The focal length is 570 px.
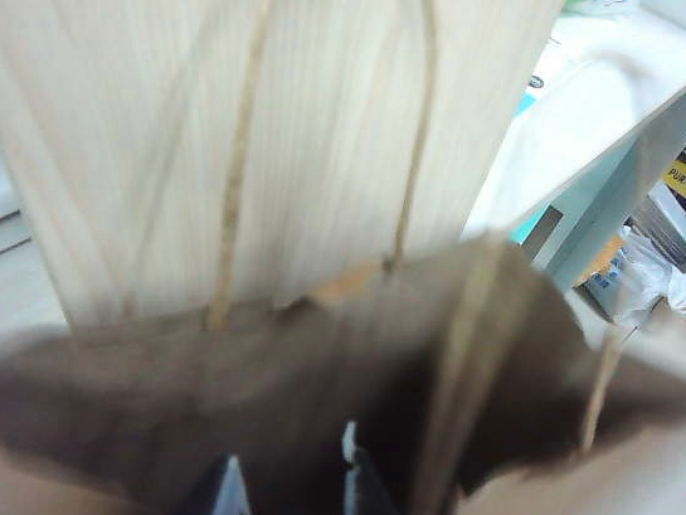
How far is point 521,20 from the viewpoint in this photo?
7.78 inches

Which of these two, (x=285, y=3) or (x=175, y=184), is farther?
(x=175, y=184)

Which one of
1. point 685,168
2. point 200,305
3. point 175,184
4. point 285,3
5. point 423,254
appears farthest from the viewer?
point 685,168

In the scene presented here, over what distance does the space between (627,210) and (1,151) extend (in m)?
0.82

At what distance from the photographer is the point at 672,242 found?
131.1cm

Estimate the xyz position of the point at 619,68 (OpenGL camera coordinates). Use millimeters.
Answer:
(272, 186, -556)

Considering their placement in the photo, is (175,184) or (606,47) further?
(606,47)

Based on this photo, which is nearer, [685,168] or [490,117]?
[490,117]

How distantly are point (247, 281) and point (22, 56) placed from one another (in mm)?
117

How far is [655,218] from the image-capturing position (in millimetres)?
1316

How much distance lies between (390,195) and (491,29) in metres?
0.07

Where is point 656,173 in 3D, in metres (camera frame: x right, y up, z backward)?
(0.408, 0.110, -0.740)

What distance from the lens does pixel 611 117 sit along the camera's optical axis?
1.654 feet

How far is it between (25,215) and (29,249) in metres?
0.21

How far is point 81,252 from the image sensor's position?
0.531ft

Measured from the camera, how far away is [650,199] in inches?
51.71

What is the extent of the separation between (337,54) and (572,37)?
1.657 feet

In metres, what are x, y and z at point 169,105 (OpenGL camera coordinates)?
(-0.043, 0.038, -0.142)

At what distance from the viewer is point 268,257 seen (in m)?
0.21

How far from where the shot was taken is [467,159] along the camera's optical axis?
24.6 cm

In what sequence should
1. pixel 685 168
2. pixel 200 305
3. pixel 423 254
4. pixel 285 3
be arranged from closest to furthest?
pixel 285 3
pixel 200 305
pixel 423 254
pixel 685 168

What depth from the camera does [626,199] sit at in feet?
2.58
